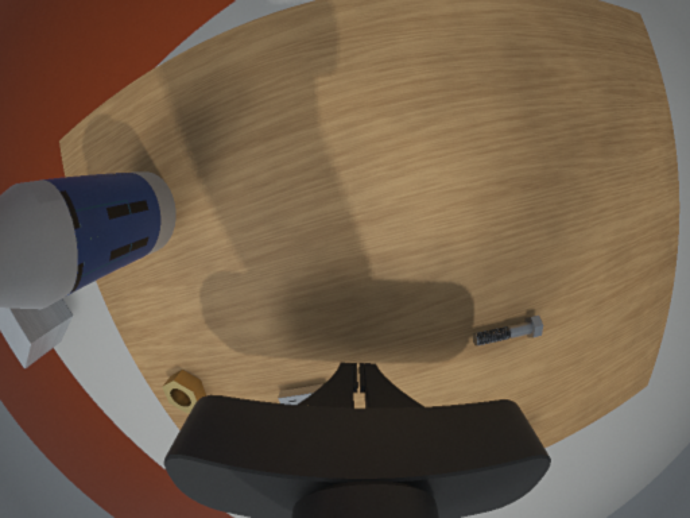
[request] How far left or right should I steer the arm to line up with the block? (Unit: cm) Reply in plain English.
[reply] 22.8cm left, roughly.
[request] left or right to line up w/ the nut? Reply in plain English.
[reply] Left, as far as I can tell.
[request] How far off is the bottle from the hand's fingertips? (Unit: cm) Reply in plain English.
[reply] Close to 14.3cm.
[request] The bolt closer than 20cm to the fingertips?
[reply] Yes.
